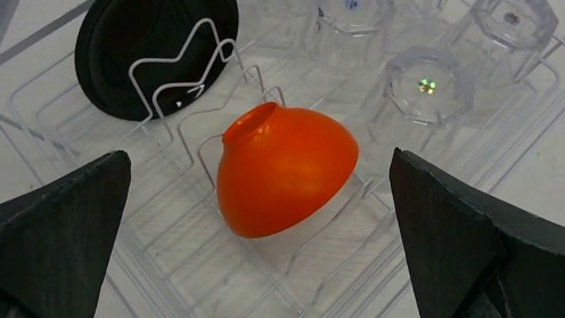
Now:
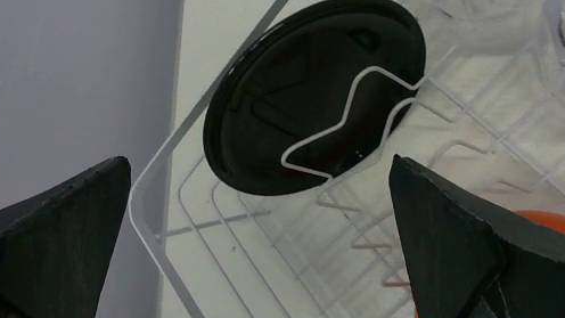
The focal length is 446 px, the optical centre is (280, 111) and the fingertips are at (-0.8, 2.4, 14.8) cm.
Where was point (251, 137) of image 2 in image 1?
[110, 47]
